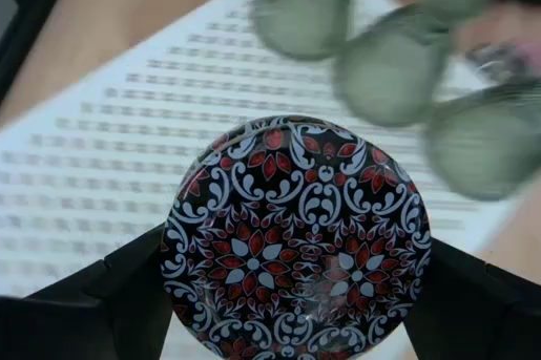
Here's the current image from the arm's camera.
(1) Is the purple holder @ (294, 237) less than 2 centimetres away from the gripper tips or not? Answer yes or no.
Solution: No
